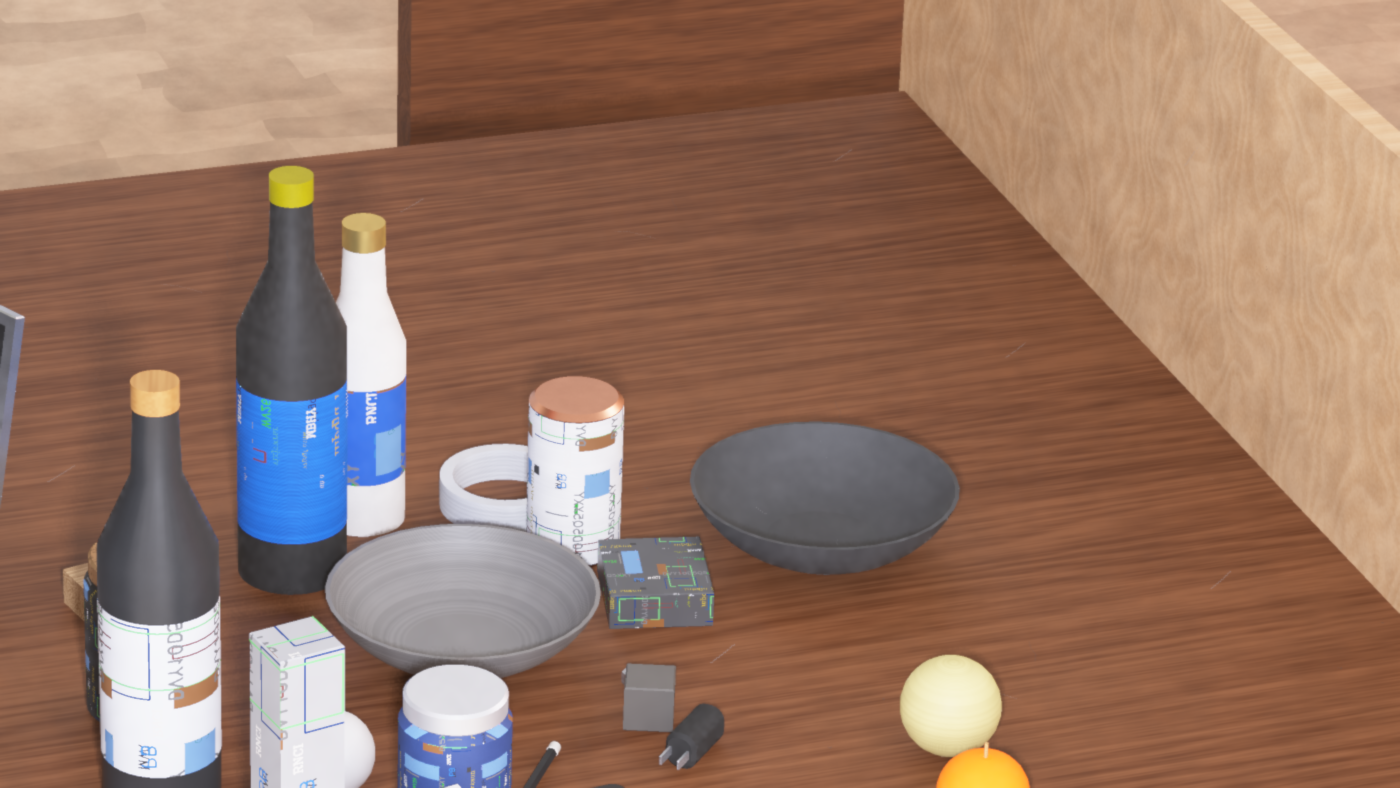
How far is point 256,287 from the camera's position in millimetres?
3252

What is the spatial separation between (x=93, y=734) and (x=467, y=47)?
1.40 m

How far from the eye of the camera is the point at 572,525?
10.986ft

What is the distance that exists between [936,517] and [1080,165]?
0.49 m

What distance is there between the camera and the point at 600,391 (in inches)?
131.72

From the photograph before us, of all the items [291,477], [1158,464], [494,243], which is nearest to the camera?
[291,477]

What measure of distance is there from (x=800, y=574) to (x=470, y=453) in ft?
0.87

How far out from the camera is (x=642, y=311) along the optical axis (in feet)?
12.26

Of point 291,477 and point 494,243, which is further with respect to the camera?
point 494,243

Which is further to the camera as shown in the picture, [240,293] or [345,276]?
[240,293]

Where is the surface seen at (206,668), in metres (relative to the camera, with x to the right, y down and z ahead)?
(-0.309, 0.172, 3.013)

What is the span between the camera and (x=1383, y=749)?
3.19 m

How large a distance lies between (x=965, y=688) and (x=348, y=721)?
1.316ft

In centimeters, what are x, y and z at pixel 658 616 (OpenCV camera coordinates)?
(-2.8, 15.2, 329.6)

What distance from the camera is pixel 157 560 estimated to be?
2963 mm

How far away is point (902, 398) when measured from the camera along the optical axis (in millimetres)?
3620

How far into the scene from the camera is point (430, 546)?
10.901ft

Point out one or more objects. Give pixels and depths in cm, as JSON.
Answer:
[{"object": "bottle", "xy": [291, 407], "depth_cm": 325.6}, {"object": "ball", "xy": [950, 705], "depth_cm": 312.3}]
